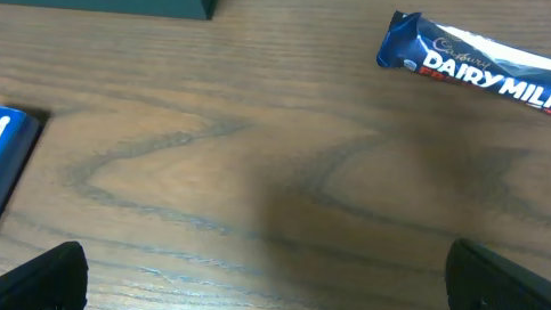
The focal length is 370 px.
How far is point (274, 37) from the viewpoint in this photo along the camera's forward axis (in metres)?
0.245

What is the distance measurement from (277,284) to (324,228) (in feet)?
0.124

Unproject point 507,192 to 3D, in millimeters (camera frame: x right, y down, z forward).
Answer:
(124, 20, 204)

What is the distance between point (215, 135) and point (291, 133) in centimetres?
4.6

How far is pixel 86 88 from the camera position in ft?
0.785

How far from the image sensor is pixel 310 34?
24.4 centimetres

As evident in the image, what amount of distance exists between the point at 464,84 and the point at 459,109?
0.018 metres

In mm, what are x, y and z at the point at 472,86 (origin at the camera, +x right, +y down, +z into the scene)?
(109, -38, 207)

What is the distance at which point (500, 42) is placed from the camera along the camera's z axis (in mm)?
234

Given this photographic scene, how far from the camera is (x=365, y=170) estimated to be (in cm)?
21.2

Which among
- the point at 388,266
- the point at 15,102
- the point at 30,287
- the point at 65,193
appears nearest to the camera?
the point at 30,287

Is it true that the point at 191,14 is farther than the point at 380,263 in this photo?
Yes

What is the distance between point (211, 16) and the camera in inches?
9.95

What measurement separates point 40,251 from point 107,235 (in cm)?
3.9

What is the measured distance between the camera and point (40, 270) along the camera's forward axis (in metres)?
0.080

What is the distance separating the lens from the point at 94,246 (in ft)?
0.674

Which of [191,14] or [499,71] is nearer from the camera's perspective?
[499,71]

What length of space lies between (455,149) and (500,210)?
0.038 m

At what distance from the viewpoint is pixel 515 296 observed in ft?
0.233

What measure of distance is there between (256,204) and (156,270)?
64mm

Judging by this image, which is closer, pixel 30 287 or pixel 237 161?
pixel 30 287

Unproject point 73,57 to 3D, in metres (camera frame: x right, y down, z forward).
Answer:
(-0.141, -0.068, 0.248)

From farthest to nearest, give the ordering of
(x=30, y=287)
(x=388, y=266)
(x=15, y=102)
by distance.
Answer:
(x=15, y=102) > (x=388, y=266) > (x=30, y=287)
